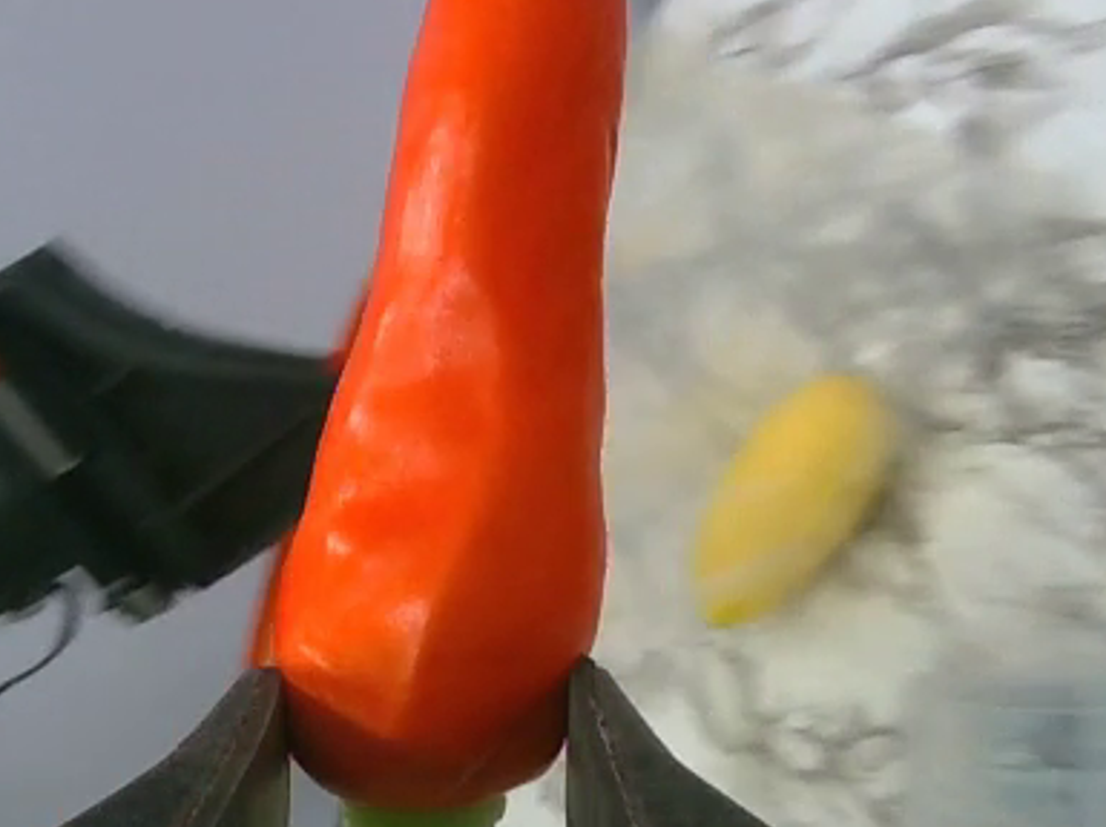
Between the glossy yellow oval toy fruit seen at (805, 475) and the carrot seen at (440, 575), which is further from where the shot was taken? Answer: The glossy yellow oval toy fruit
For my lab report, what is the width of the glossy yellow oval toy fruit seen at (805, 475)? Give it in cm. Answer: 5.5 cm
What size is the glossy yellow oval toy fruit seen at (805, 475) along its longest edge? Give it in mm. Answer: 118 mm
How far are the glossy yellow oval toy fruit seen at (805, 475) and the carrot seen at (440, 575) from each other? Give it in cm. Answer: 34.4 cm
